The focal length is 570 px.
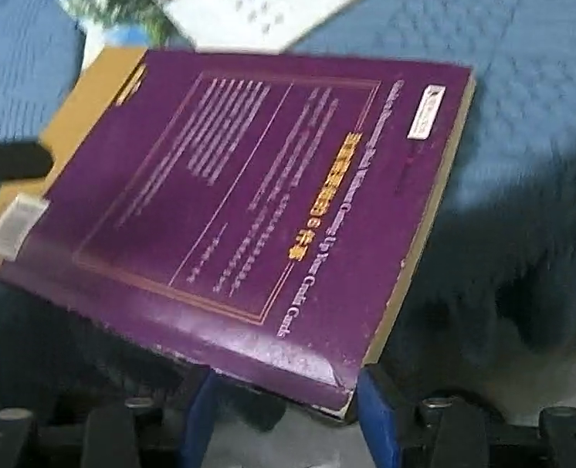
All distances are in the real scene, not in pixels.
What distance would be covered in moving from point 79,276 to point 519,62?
0.212 metres

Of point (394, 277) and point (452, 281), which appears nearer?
point (394, 277)

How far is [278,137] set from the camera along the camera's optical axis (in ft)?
0.787

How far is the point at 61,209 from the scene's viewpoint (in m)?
0.256

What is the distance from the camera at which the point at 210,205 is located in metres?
0.231

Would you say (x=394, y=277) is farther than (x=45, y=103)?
No

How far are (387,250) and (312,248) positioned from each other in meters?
0.027

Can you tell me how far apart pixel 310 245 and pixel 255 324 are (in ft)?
0.114

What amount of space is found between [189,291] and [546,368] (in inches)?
18.98

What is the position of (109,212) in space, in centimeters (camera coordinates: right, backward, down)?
(-7.9, -24.6, -1.0)

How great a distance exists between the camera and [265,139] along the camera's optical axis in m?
0.242

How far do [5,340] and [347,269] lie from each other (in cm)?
22.7

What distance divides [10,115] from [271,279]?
0.871 ft

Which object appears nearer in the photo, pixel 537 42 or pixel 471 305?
pixel 537 42

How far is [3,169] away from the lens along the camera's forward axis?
201mm

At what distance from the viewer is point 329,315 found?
0.617 feet

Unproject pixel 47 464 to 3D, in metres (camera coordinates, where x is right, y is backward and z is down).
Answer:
(-0.039, -0.082, 0.038)

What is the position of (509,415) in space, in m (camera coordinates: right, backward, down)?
(0.234, -0.553, 0.191)

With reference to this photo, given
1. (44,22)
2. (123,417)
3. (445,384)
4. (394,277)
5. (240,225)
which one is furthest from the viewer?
(445,384)

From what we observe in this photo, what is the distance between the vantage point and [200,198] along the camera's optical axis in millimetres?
235

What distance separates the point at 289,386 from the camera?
0.177 m

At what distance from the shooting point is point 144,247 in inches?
9.03

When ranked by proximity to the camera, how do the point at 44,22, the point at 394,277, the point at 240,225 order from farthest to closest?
1. the point at 44,22
2. the point at 240,225
3. the point at 394,277
